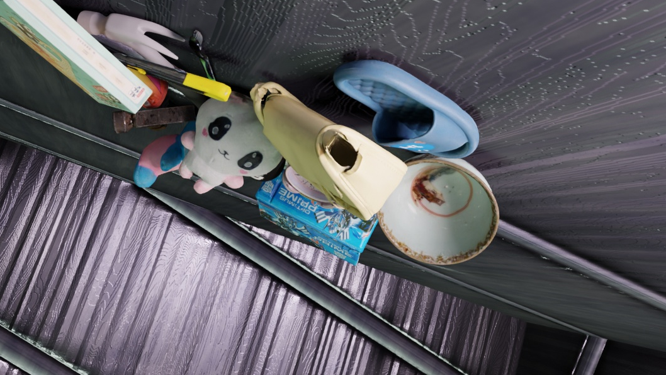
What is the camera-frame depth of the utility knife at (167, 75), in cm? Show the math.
Opposite edges: (115, 56), (230, 94)
Actual span across the view ≈ 15.3 cm
Apparent span = sqrt((230 - 115)^2 + (94 - 56)^2) = 121 px
Focal length ≈ 580 px
Distance = focal length * actual span / apparent span = 580 * 15.3 / 121 = 73.3 cm
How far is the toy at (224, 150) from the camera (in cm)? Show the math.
Opposite edges: (181, 161), (283, 161)
Actual span across the view ≈ 14.9 cm
Apparent span = 283 - 181 = 102 px
Distance = focal length * actual span / apparent span = 580 * 14.9 / 102 = 84.7 cm
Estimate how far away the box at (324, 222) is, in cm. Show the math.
Opposite edges: (259, 188), (367, 242)
Actual span across the view ≈ 25.2 cm
Apparent span = sqrt((367 - 259)^2 + (242 - 188)^2) = 121 px
Distance = focal length * actual span / apparent span = 580 * 25.2 / 121 = 120.8 cm
